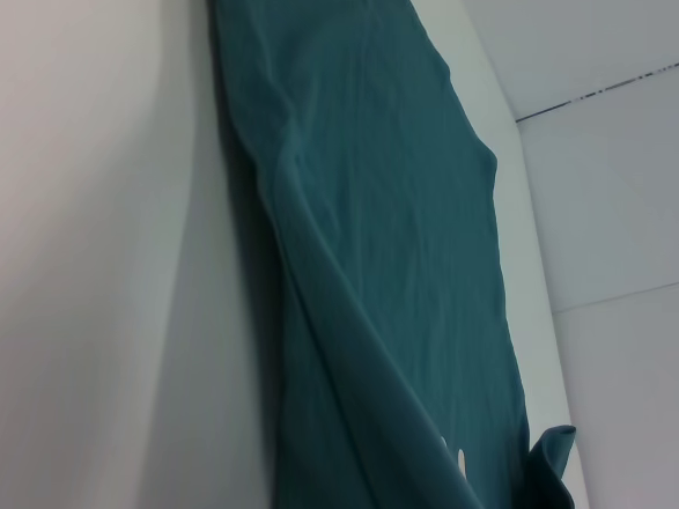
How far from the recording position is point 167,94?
28.9 cm

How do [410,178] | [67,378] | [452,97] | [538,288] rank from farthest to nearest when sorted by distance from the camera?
[538,288] > [452,97] > [410,178] > [67,378]

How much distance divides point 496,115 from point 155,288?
90.5 centimetres

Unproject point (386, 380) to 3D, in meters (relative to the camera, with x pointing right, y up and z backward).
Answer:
(0.020, -0.052, -0.290)

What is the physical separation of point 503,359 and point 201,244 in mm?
463

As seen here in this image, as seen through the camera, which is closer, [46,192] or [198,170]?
[46,192]

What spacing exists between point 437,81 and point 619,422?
1.717 ft

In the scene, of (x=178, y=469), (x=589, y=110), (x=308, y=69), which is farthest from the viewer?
(x=589, y=110)

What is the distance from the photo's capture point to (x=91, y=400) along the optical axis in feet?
0.694

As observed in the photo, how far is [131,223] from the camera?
24.8cm

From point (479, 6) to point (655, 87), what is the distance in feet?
1.066

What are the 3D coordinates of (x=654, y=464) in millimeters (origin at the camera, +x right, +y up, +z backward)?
(395, -264, -891)

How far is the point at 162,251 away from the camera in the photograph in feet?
0.851

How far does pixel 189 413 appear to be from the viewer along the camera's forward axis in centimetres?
24.8

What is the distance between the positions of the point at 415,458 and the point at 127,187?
15.1cm

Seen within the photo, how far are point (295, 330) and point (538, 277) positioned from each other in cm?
79.2

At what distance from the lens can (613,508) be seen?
0.892m

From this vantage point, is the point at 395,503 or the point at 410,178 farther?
the point at 410,178

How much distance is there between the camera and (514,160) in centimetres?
111.3

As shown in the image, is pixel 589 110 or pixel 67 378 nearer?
pixel 67 378

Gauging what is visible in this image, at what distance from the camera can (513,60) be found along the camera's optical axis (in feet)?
3.750

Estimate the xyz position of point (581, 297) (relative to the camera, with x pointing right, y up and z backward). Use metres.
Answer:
(0.357, -0.064, -1.048)

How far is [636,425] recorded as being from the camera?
3.033ft
